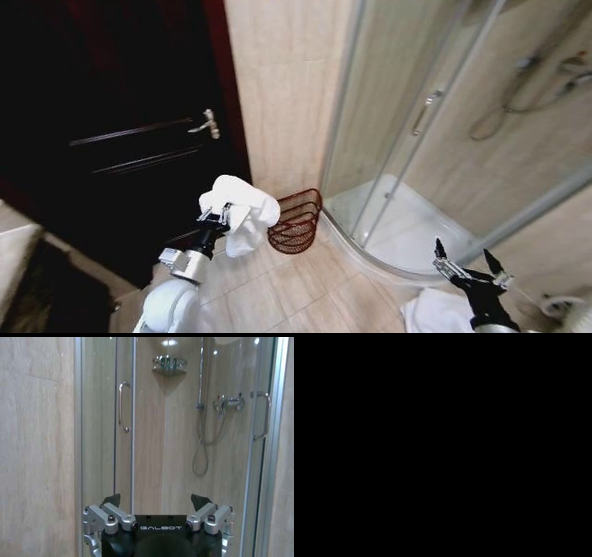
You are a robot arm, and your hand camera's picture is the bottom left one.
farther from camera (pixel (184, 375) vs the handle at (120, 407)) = pixel (184, 375)
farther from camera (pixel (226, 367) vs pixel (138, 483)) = pixel (138, 483)
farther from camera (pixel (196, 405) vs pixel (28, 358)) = pixel (196, 405)
